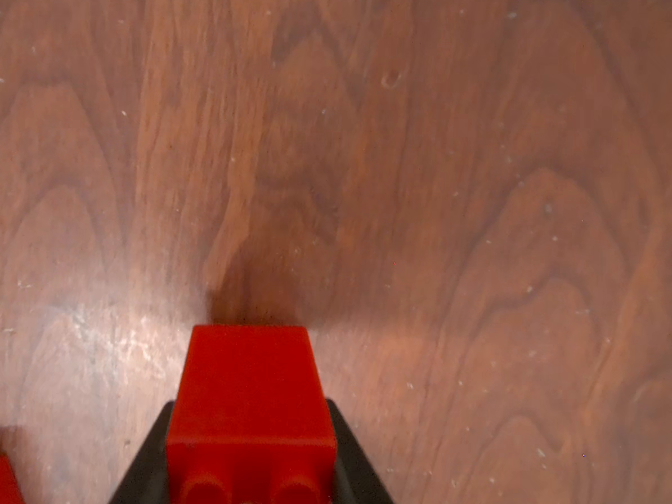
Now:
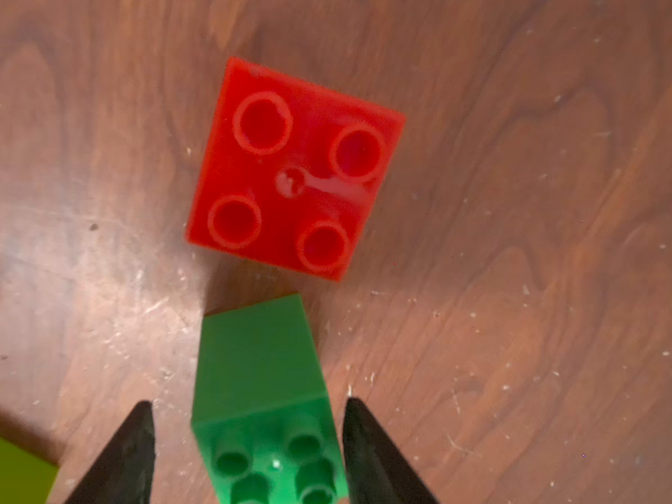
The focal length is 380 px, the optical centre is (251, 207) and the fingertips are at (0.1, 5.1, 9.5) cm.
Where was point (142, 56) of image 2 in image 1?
[152, 311]
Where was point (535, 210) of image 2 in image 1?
[532, 383]
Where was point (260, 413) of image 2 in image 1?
out of view
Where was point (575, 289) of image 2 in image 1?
[593, 447]
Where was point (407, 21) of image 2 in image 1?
[373, 251]
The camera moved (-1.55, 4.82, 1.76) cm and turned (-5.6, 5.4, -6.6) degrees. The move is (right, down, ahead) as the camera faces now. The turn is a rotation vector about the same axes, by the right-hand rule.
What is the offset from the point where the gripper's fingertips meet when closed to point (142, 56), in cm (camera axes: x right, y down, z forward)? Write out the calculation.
Match in image 1: (152, 311)
Lens distortion: small, but non-square pixels can throw off triangulation
Depth by eye ≈ 9.4 cm
Right of the camera ≈ -2.7 cm
Down from the camera ≈ -3.5 cm
Offset = (right, down, depth) − fingertips = (-2.7, -3.5, 9.4) − (0.1, 5.1, 9.5) = (-2.8, -8.6, -0.1) cm
Is that point where the fingertips would close? no
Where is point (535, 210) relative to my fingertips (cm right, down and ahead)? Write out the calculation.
Match in image 1: (532, 383)
Lens distortion: small
Without the rotation = (532, 383) rotated by (5.6, -5.4, 6.6) degrees = (453, 357)
Shift in y = 357 − 210 = 147 px
Pixels from centre = 357 − 207 = 150 px
Depth = (focal length × move down − pixels from centre × move ahead) / shift = (380 × 4.82 − 150 × 1.76) / 147 = (1831.6 − 264) / 147 = 1567.6 / 147 = 10.7 cm
Right of the camera = (x − centre x) × depth / focal length = (535 − 251) × 10.7 / 380 = 8.0 cm
Down from the camera = (y − centre y) × depth / focal length = (210 − 207) × 10.7 / 380 = 0.1 cm
Offset = (right, down, depth) − fingertips = (8.0, 0.1, 10.7) − (0.1, 5.1, 9.5) = (7.9, -5.0, 1.2) cm
Is that point where the fingertips would close? no
